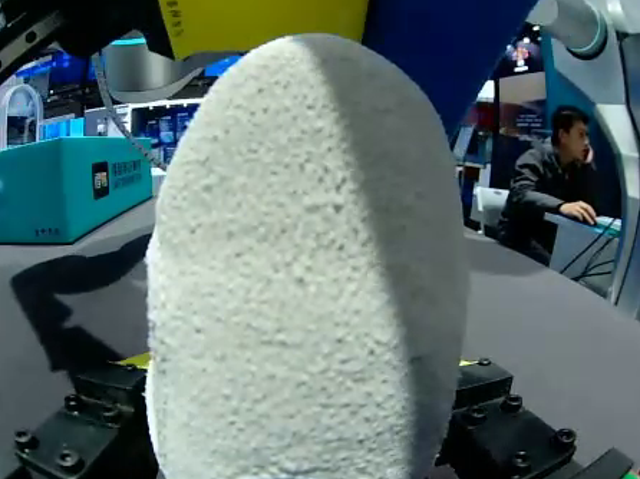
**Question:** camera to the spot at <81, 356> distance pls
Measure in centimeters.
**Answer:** 12.9 centimeters

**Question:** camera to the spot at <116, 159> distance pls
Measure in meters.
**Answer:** 0.425 meters

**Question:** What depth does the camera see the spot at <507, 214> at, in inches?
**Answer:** 51.8 inches

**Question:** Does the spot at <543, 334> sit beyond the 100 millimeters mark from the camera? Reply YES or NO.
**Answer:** YES

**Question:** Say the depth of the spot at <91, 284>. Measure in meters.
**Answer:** 0.213 meters

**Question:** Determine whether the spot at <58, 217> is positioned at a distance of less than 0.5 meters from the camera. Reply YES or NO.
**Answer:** YES

